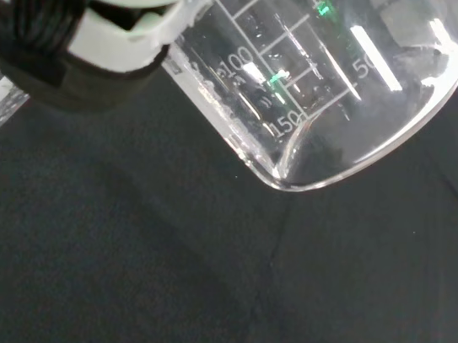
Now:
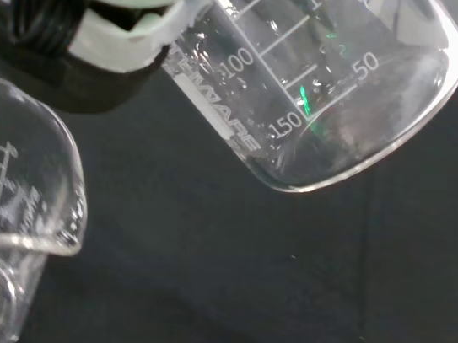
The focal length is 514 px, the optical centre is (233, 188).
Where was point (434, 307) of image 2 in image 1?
[341, 256]
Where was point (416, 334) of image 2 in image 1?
[320, 273]
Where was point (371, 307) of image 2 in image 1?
[292, 239]
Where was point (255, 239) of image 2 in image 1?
[213, 146]
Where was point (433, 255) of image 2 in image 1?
[352, 213]
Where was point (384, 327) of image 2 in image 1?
[297, 259]
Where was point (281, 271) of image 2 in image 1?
[228, 183]
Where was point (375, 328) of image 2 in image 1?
[291, 257]
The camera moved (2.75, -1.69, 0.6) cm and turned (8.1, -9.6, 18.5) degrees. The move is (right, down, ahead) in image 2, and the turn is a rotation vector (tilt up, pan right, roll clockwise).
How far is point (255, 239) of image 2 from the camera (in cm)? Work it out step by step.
Match in image 1: (213, 146)
Lens distortion: small
Without the rotation = (213, 146) rotated by (-8.1, 9.6, -18.5) degrees = (297, 212)
Parallax in x = 297 - 255 = 42 px
Pixels from centre = 297 - 233 = 64 px
Depth = (focal length * move right - pixels from centre * move ahead) / parallax = (514 * 2.75 - 64 * 0.6) / 42 = (1413.5 - 38.4) / 42 = 1375.1 / 42 = 32.7 cm
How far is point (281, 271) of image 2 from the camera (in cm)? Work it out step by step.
Match in image 1: (228, 183)
Lens distortion: small
Without the rotation = (228, 183) rotated by (-8.1, 9.6, -18.5) degrees = (324, 243)
Parallax in x = 324 - 281 = 43 px
Pixels from centre = 324 - 233 = 91 px
Depth = (focal length * move right - pixels from centre * move ahead) / parallax = (514 * 2.75 - 91 * 0.6) / 43 = (1413.5 - 54.6) / 43 = 1358.9 / 43 = 31.6 cm
